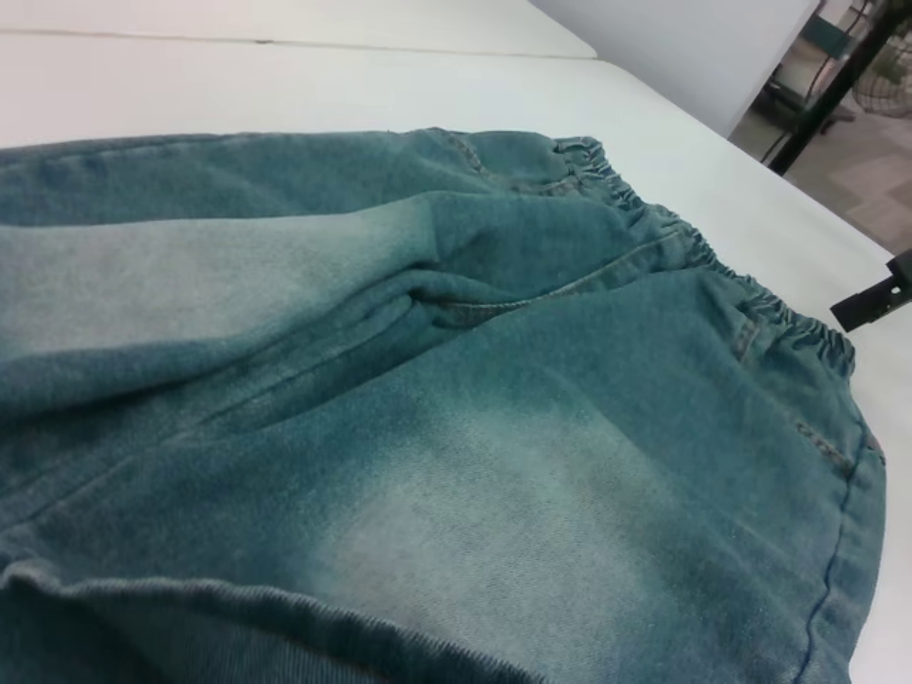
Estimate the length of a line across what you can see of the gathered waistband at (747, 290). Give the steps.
Real size ≈ 22.3 cm
Edge pixels: (558, 140), (852, 373)
Size in the image = √((852 - 558)² + (373 - 140)²) = 375 px
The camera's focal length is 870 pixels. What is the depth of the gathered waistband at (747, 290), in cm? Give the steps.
Distance from the camera = focal length × real size / size in the image = 870 × 22.3 / 375 = 51.7 cm
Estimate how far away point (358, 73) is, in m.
0.576
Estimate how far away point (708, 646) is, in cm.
29.4
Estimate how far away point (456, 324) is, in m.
0.365
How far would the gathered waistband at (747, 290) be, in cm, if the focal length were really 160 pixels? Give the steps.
Distance from the camera = focal length × real size / size in the image = 160 × 22.3 / 375 = 9.5 cm
